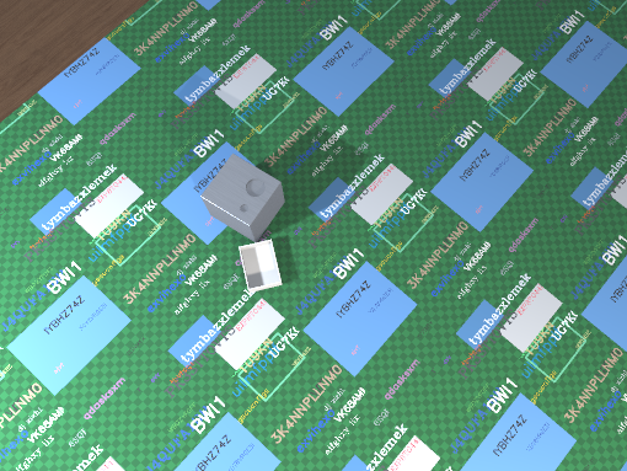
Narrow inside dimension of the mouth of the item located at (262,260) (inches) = 1.8
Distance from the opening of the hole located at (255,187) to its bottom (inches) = 0.2
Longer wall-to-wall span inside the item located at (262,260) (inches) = 2.5
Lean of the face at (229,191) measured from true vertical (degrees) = 90
